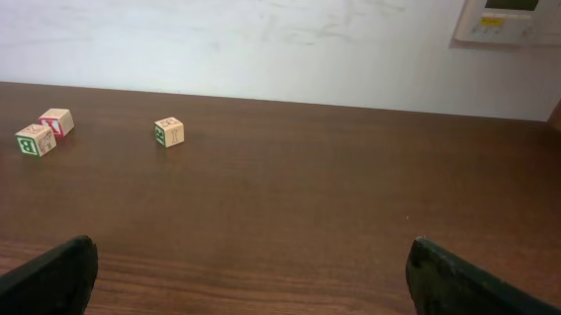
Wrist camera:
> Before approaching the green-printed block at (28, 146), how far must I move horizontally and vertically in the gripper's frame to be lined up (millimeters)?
left 293 mm, down 114 mm
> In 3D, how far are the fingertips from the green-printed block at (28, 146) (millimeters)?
~433 mm
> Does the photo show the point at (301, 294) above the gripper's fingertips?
no
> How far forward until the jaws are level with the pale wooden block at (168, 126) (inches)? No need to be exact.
~14 in
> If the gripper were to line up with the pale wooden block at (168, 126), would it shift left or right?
left
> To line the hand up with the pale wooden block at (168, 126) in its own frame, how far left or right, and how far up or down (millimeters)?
left 118 mm, down 105 mm
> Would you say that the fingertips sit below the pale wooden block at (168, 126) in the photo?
yes
